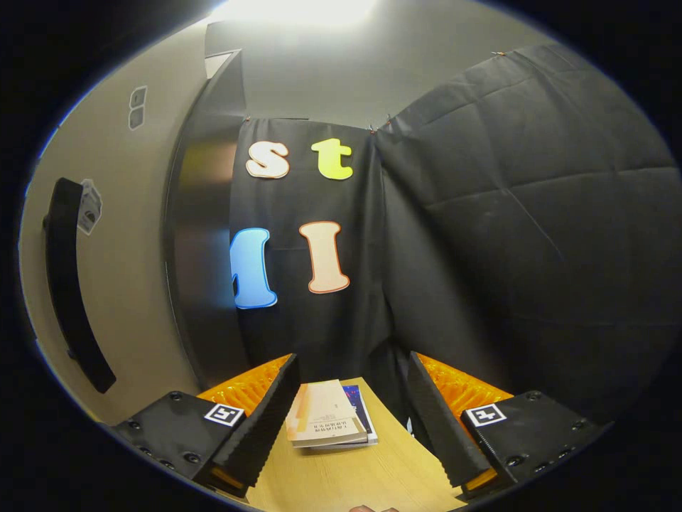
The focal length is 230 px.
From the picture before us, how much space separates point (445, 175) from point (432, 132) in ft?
0.73

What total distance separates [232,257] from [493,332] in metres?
0.88

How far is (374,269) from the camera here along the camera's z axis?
1.00m

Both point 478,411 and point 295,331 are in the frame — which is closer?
point 478,411

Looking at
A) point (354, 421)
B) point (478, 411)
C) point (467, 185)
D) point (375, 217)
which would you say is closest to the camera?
point (478, 411)

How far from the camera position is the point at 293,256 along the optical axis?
34.72 inches

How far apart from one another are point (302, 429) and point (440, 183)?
928 mm

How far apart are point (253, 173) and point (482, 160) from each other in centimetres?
85.2

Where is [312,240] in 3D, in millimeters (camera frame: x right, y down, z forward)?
(-118, -74, 924)

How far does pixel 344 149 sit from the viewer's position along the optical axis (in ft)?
3.45

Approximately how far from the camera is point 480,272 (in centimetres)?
55.9

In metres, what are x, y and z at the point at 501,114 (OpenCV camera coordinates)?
(0.449, -0.471, 0.400)

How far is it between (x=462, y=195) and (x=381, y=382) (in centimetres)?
98.7

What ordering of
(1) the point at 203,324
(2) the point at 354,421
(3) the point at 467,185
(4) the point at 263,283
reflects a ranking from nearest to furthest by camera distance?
(1) the point at 203,324, (2) the point at 354,421, (3) the point at 467,185, (4) the point at 263,283

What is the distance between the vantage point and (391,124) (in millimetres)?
940

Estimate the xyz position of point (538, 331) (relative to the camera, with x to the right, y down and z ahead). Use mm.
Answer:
(488, 211, 375)

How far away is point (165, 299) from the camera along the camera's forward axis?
23.6cm

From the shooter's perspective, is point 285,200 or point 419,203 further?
point 285,200

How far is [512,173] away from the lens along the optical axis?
425 millimetres

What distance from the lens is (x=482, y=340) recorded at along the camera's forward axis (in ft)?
1.80

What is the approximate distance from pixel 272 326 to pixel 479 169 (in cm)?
93.3

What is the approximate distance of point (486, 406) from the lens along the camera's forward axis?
58mm

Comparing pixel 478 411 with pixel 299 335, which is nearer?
pixel 478 411
